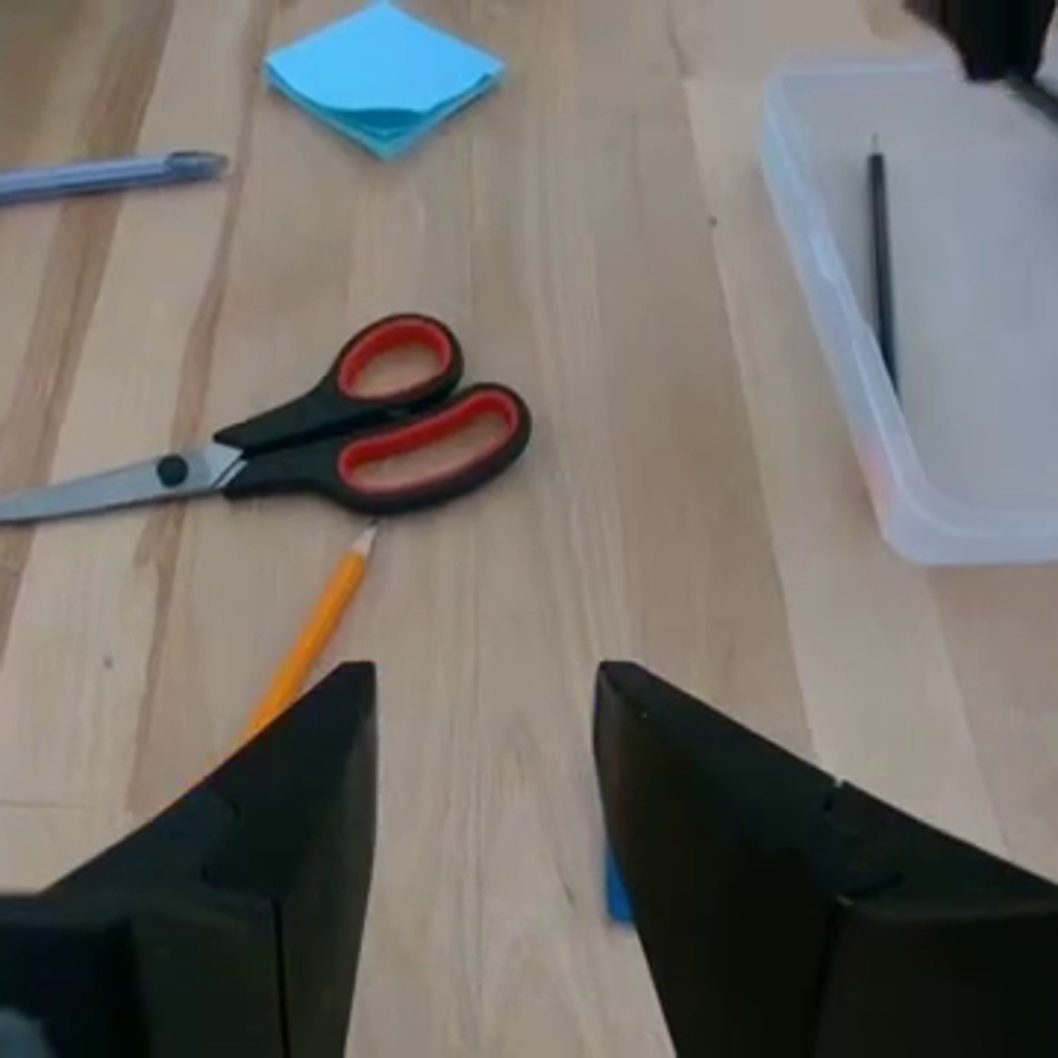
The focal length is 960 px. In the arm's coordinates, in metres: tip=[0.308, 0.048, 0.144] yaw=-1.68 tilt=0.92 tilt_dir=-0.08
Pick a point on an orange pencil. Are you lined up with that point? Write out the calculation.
Orange pencil: at (312, 636)
Going straight down, the gripper lands at: (451, 936)
Gap right in the picture ≈ -0.038 m
Gap up in the picture ≈ 0.082 m
Picture right, in the arm's axes = (cos(yaw), sin(yaw)) = (cos(-1.68), sin(-1.68)) = (-0.109, -0.994)
Picture up, in the arm's axes = (-sin(yaw), cos(yaw)) = (0.994, -0.109)
Move = gap right · picture right + gap up · picture up = -0.038 · (-0.109, -0.994) + 0.082 · (0.994, -0.109) = (0.086, 0.029) m
Goal = tip + move = (0.308, 0.048) + (0.086, 0.029) = (0.394, 0.077) m
Length of the move = √(0.086² + 0.029²) = 0.091 m
Lined up (within 0.02 m)? 0.091 ≥ 0.02, so no
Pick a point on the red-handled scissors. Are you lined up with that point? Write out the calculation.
Red-handled scissors: at (333, 442)
Going straight down, the gripper lands at: (451, 936)
Gap right in the picture ≈ -0.034 m
Gap up in the picture ≈ 0.148 m
Picture right, in the arm's axes = (cos(yaw), sin(yaw)) = (cos(-1.68), sin(-1.68)) = (-0.109, -0.994)
Picture up, in the arm's axes = (-sin(yaw), cos(yaw)) = (0.994, -0.109)
Move = gap right · picture right + gap up · picture up = -0.034 · (-0.109, -0.994) + 0.148 · (0.994, -0.109) = (0.151, 0.018) m
Goal = tip + move = (0.308, 0.048) + (0.151, 0.018) = (0.459, 0.066) m
Length of the move = √(0.151² + 0.018²) = 0.152 m
Lined up (within 0.02 m)? 0.152 ≥ 0.02, so no
